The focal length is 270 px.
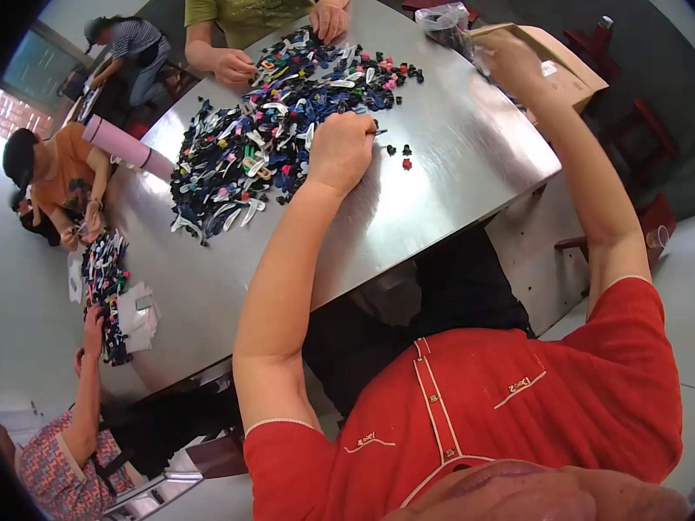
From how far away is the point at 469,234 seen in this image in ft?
1.541

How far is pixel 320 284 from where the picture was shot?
1.227 feet

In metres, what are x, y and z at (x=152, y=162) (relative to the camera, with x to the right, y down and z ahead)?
(-0.531, -0.261, 0.542)

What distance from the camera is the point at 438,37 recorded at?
1.234 ft

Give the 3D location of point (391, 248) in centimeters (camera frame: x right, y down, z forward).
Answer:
(5.9, -1.5, 35.4)

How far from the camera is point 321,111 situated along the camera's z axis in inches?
15.34

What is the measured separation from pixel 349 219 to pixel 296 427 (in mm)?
276

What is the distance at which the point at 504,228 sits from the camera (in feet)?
3.564

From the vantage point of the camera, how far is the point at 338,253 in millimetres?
373

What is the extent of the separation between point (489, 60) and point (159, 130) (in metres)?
0.811

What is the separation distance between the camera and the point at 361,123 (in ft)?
0.987

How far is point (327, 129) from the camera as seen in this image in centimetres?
30.2

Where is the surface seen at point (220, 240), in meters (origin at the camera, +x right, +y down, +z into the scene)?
(-0.223, -0.035, 0.430)

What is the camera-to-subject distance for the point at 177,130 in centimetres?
51.8
